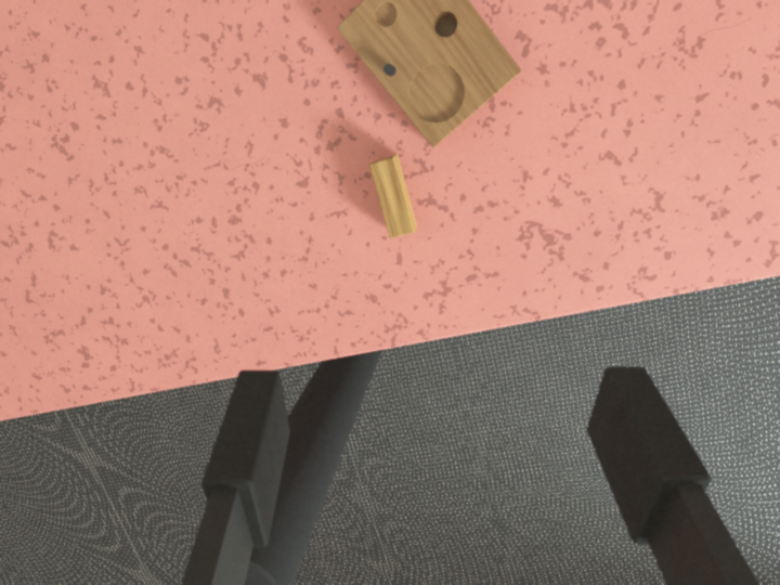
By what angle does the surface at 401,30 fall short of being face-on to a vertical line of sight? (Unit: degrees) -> about 0 degrees
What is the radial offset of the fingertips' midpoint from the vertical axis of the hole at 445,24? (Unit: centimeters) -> about 11 centimetres
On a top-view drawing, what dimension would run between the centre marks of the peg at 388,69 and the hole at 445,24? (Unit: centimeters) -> about 4 centimetres
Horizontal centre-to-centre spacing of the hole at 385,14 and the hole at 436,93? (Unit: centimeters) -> about 5 centimetres
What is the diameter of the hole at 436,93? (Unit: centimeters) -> about 3 centimetres
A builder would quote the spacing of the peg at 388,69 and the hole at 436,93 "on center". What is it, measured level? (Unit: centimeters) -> about 3 centimetres
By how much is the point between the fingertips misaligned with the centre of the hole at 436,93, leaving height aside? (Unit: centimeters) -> about 7 centimetres
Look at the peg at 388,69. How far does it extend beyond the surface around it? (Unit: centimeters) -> about 1 centimetre
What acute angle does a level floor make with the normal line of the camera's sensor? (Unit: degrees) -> about 69 degrees
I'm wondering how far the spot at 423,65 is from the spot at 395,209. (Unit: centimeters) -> about 9 centimetres
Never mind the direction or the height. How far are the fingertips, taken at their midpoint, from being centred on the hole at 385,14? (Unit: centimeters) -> about 12 centimetres
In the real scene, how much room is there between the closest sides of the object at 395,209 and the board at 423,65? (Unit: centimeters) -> about 2 centimetres
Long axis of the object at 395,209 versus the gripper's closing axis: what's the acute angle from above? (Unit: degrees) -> about 75 degrees
